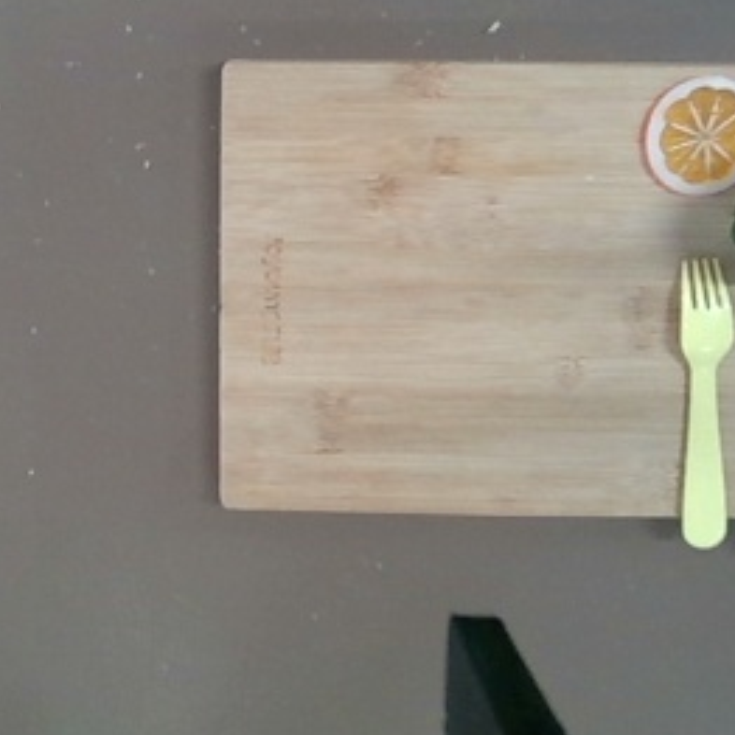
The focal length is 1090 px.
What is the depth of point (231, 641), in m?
0.62
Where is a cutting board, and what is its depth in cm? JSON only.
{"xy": [483, 284], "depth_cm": 54.7}
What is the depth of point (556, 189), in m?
0.53
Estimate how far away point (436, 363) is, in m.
0.56
